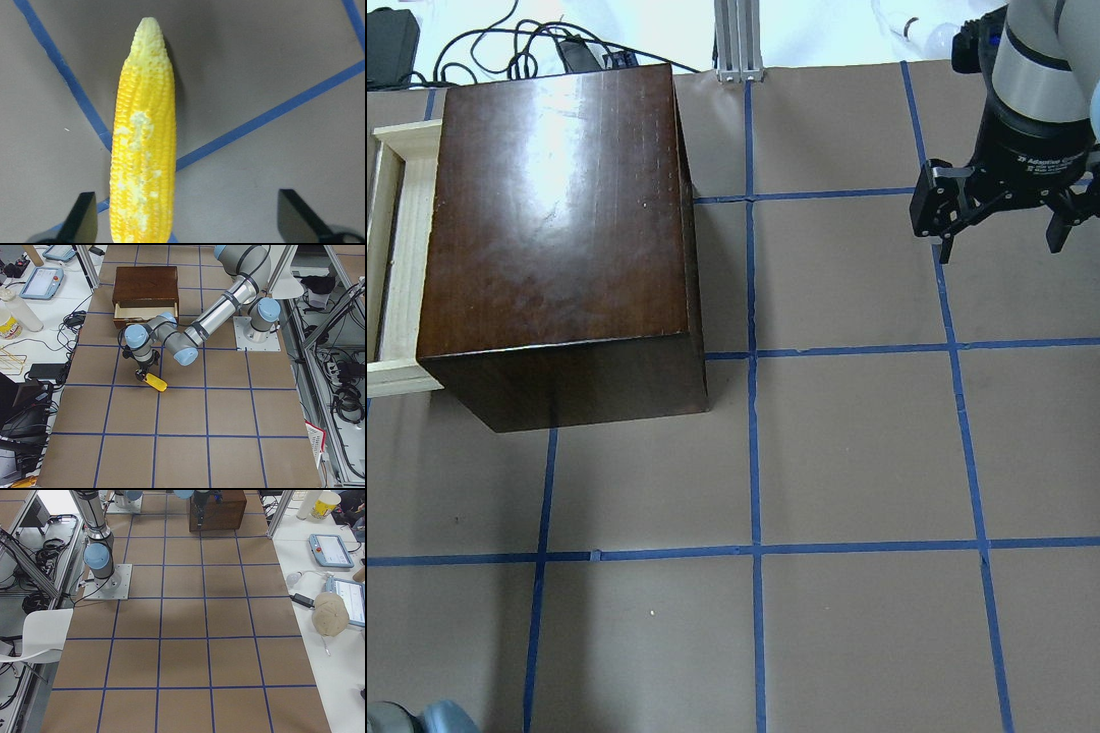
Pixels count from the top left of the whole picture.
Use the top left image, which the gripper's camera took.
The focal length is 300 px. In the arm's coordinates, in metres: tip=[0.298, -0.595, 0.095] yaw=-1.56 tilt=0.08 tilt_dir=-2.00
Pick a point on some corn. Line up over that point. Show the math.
Corn: pixel (144, 147)
Going straight down, the gripper lands at: (173, 155)
Gap right in the image ~ -0.022 m
Gap up in the image ~ 0.008 m
Image right, in the arm's axes = (cos(yaw), sin(yaw)) = (cos(-1.56), sin(-1.56)) = (0.011, -1.000)
Image up, in the arm's axes = (-sin(yaw), cos(yaw)) = (1.000, 0.011)
Move = gap right * image right + gap up * image up = -0.022 * (0.011, -1.000) + 0.008 * (1.000, 0.011) = (0.008, 0.022) m
Goal = tip + move = (0.298, -0.595) + (0.008, 0.022) = (0.306, -0.573) m
Distance to move = sqrt(0.008**2 + 0.022**2) = 0.023 m
Lined up already (within 0.02 m)? 0.023 >= 0.02, so no
